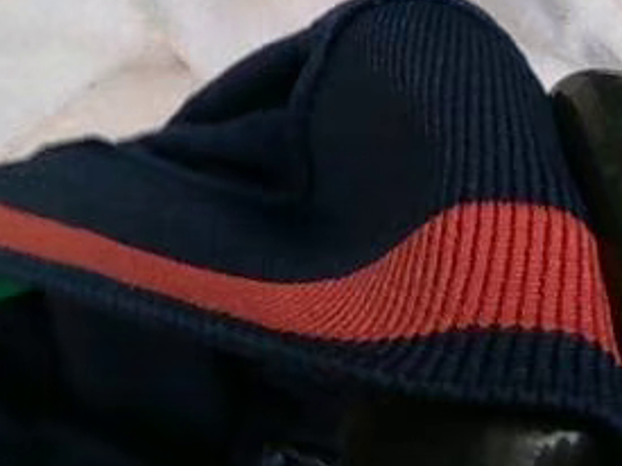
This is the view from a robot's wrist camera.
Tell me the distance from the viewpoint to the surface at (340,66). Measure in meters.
0.097 meters.
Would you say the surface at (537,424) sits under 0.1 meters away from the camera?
Yes.
